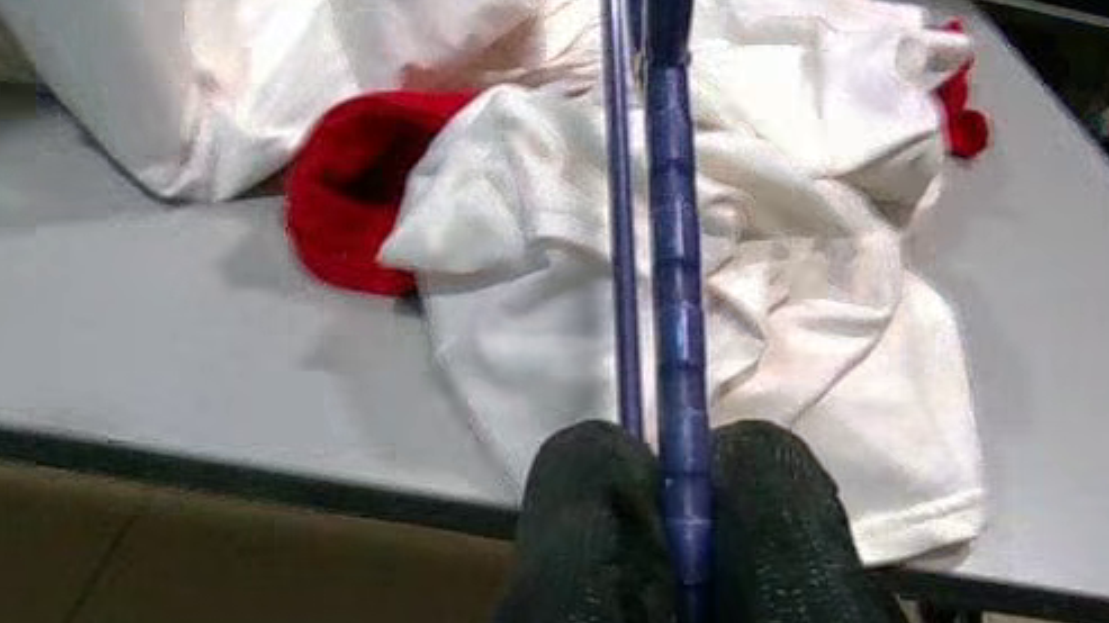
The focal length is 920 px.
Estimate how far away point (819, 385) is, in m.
0.282
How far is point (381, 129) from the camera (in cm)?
32.6
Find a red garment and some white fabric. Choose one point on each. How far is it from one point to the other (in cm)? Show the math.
Red garment: pixel (349, 172), depth ≈ 32.8 cm
White fabric: pixel (833, 345), depth ≈ 28.9 cm
Offset in the image plane ≈ 17.7 cm
Depth offset = 32.8 - 28.9 = 3.9 cm
Total distance = √(offset in the image plane² + depth offset²) = √(17.7² + 3.9²) = 18.1 cm
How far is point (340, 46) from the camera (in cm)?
35.0
